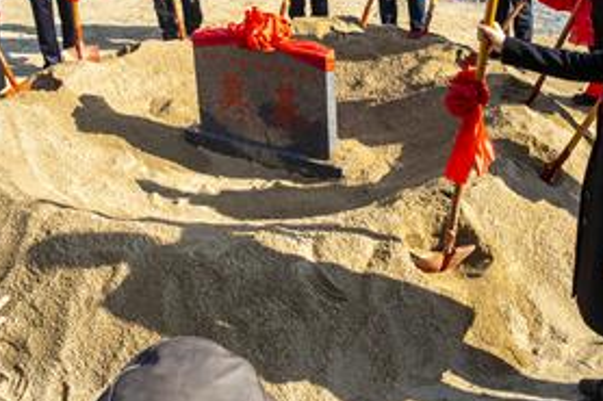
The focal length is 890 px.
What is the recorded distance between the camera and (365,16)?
7.74m

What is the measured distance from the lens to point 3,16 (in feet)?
33.2

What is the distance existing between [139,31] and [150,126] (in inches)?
110

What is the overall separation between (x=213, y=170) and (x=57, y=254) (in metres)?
1.83

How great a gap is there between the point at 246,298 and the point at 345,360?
0.59 metres

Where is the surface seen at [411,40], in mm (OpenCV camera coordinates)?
(936, -1372, 7536)

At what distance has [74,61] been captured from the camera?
23.9ft

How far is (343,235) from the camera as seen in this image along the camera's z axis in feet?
15.7

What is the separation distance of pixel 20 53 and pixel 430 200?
5509 mm

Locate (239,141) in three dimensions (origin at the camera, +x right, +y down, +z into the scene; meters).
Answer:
(-0.45, -0.43, 6.56)

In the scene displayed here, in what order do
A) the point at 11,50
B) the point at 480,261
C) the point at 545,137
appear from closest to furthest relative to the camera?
the point at 480,261 < the point at 545,137 < the point at 11,50

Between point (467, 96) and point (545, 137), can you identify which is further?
point (545, 137)

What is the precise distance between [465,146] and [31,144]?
10.3 feet

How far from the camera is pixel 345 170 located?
6.30 meters

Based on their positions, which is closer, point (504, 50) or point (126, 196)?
point (504, 50)

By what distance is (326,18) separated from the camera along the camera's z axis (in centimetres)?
793

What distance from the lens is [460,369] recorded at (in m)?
4.52

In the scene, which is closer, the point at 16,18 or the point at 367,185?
the point at 367,185

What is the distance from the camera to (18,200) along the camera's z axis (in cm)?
530

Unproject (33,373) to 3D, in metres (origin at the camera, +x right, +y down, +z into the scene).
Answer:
(-1.36, 0.87, 4.67)

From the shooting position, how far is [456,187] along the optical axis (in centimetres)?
469

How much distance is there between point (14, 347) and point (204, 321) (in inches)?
40.8

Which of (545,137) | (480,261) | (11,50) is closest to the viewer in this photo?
(480,261)
